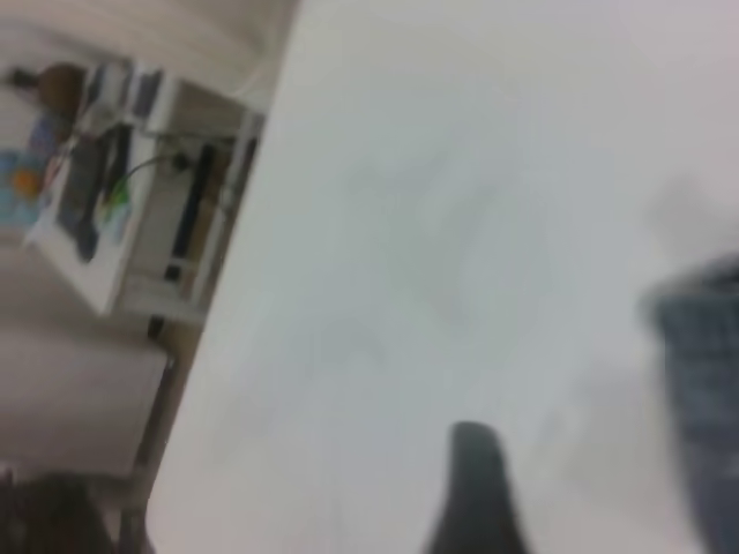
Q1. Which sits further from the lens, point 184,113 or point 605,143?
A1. Point 184,113.

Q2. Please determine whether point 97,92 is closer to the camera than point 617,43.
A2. No.

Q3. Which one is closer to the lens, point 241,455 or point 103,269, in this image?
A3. Point 241,455.

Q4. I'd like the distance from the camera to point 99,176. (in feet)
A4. Roughly 5.6 feet.

